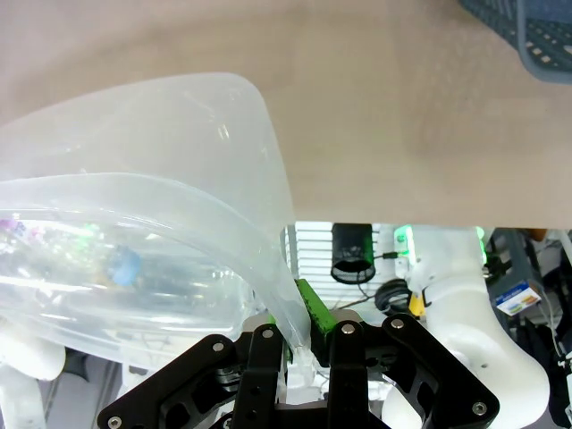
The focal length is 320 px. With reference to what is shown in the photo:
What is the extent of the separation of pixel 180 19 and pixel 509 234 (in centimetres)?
170.6

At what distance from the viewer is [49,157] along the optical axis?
0.343 metres

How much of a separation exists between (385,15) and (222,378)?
0.891 feet

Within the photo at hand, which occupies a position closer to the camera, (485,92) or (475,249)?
(485,92)

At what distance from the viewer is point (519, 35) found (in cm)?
11.6

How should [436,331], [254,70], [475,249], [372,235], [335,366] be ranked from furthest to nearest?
1. [372,235]
2. [475,249]
3. [436,331]
4. [254,70]
5. [335,366]

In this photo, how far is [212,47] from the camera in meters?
0.255

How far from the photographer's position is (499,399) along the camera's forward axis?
1.018 ft

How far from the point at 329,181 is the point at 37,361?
61.0 centimetres

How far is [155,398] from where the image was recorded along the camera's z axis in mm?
84

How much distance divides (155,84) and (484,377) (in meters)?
0.530

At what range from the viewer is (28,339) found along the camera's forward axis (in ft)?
1.460

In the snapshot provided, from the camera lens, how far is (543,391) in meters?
0.286

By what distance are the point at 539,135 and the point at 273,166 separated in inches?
11.80

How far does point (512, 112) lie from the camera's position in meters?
0.259

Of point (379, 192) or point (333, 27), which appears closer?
point (333, 27)

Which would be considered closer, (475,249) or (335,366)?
(335,366)

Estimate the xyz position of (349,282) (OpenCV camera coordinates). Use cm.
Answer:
(11.7, 11.3, 58.4)

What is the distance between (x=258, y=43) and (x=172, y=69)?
0.088 m

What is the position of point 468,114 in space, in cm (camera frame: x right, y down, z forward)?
(17.9, -10.5, 27.2)

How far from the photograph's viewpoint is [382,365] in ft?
0.365

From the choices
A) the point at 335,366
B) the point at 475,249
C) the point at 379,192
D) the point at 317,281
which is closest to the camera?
the point at 335,366

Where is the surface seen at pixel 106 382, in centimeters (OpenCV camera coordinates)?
(-179.6, 161.3, 261.6)
